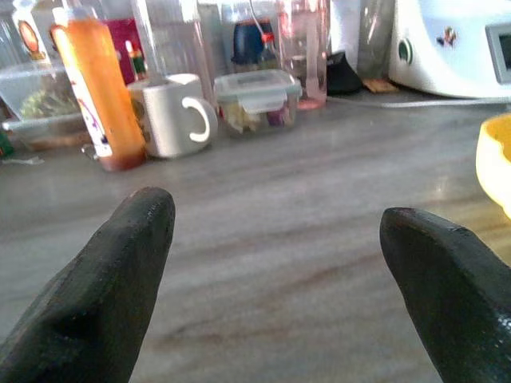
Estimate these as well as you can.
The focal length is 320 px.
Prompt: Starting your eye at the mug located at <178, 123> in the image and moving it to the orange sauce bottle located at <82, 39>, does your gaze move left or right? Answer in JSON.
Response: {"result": "left"}

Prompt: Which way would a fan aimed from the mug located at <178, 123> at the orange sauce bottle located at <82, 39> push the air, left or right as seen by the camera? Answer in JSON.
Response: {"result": "left"}

